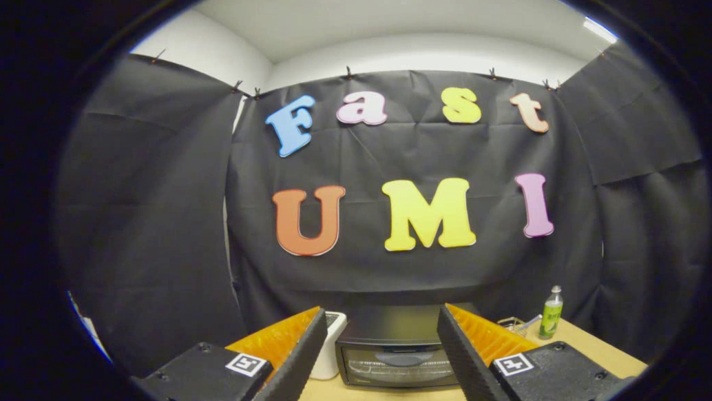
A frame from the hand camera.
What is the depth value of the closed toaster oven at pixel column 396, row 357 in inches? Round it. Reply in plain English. From where the picture was taken, the closed toaster oven at pixel column 396, row 357 is about 12 in away.
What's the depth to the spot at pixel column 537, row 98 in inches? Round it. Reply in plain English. The z-distance from the camera to the spot at pixel column 537, row 98 is 31 in.
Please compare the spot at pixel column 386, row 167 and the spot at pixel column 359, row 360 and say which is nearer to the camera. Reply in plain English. In the depth comparison of the spot at pixel column 386, row 167 and the spot at pixel column 359, row 360, the closer one is the spot at pixel column 359, row 360.
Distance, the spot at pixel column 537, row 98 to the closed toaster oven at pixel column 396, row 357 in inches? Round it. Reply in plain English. A string stretched from the spot at pixel column 537, row 98 to the closed toaster oven at pixel column 396, row 357 would measure 58 in.
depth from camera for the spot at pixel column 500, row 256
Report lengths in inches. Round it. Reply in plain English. Seen from the camera, the spot at pixel column 500, row 256 lies at a depth of 26 in.
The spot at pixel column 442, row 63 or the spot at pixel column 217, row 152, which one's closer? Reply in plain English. Comparing the spot at pixel column 217, row 152 and the spot at pixel column 442, row 63, the smaller distance from the camera belongs to the spot at pixel column 217, row 152.
